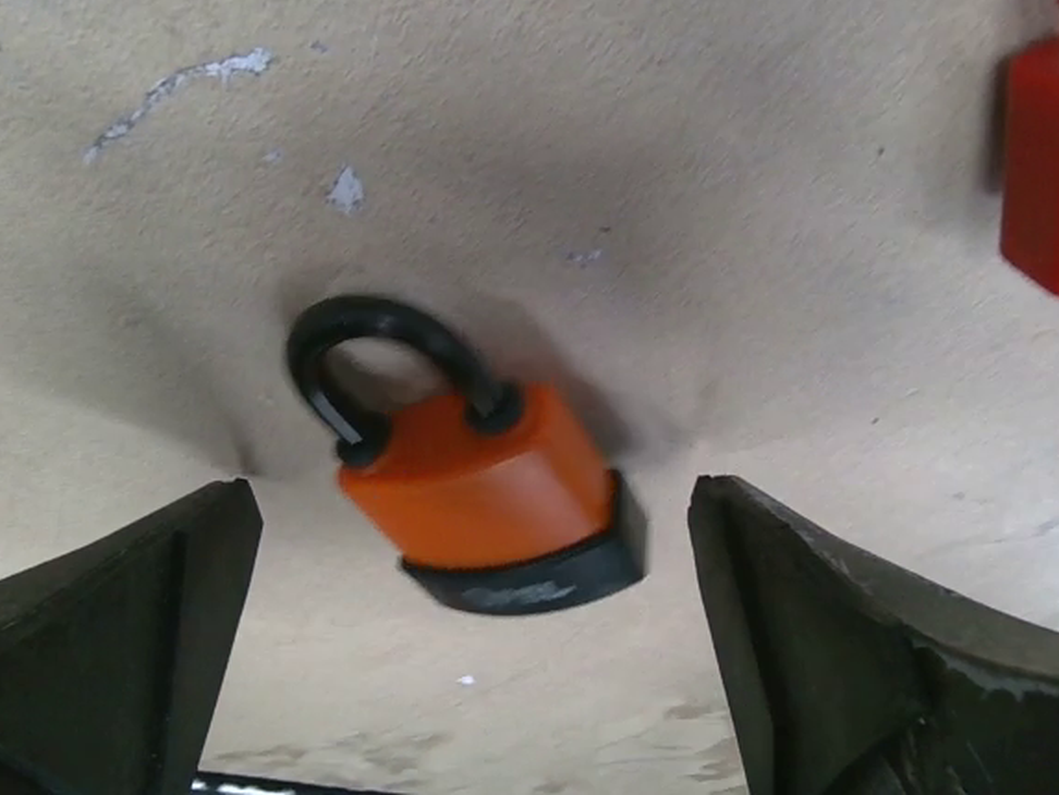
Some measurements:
**Question:** In this image, is the padlock at (475, 476) narrower than 0.02 m? Reply YES or NO.
**Answer:** NO

**Question:** From this vantage point, how far off is the padlock at (475, 476) in m?
**Answer:** 0.130 m

